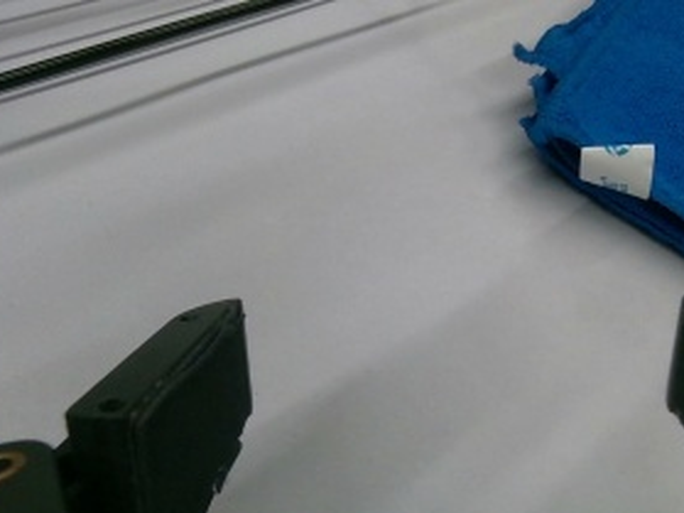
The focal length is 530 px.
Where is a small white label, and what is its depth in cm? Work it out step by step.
Pixel: (619, 168)
Edges: (579, 173), (650, 173)
Size in the image = 650 - 579 = 71 px
True size ~ 2.1 cm
Distance from the camera = focal length * true size / size in the image = 530 * 2.1 / 71 = 15.7 cm
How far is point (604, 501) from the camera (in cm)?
13.3
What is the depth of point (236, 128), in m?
0.175
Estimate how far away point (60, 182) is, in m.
0.155
